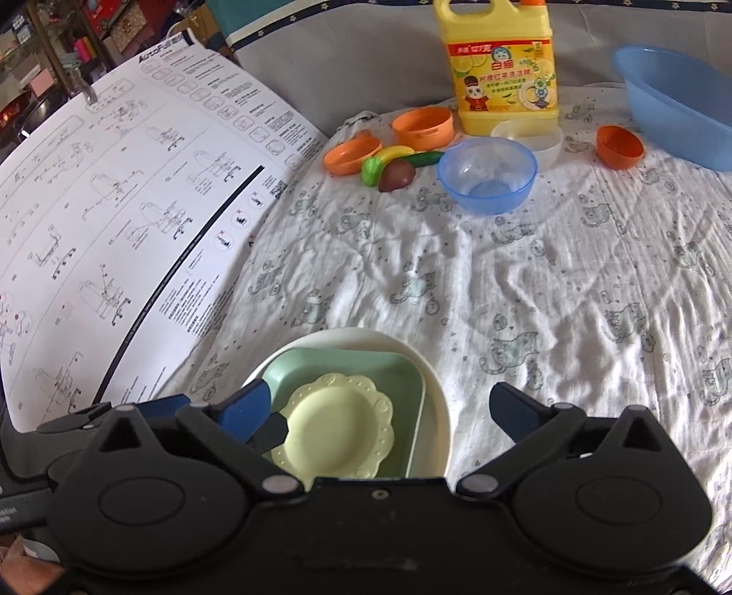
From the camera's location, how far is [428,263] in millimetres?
317

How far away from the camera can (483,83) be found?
0.371 meters

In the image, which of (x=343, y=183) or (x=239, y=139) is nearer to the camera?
(x=343, y=183)

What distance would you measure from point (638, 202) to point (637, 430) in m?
0.337

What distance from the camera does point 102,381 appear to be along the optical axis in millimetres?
318

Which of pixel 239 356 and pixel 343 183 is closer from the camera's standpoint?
pixel 239 356

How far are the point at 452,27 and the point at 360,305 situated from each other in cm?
36.8

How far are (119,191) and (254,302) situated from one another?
303 millimetres

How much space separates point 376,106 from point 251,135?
0.828 ft

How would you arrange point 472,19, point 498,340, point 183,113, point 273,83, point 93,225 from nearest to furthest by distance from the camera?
point 498,340
point 472,19
point 93,225
point 183,113
point 273,83

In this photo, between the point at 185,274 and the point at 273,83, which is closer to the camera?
the point at 185,274

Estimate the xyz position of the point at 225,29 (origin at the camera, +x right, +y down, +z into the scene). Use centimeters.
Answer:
(-35.1, -62.2, 52.7)

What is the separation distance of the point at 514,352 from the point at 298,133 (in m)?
0.618

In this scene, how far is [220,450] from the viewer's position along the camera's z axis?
0.214ft

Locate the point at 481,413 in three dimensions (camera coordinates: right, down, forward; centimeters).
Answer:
(7.1, 7.7, 21.9)

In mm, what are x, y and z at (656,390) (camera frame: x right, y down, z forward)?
(200, 63, 178)

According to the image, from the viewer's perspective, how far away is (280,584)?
0.109 feet

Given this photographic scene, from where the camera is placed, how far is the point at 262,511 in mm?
48

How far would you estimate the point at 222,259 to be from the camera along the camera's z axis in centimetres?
45.1

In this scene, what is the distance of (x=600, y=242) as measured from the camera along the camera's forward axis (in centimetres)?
27.1

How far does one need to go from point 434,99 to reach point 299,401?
0.571 m

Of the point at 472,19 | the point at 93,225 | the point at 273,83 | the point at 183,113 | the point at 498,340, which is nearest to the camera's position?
the point at 498,340

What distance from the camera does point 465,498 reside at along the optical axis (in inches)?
2.07
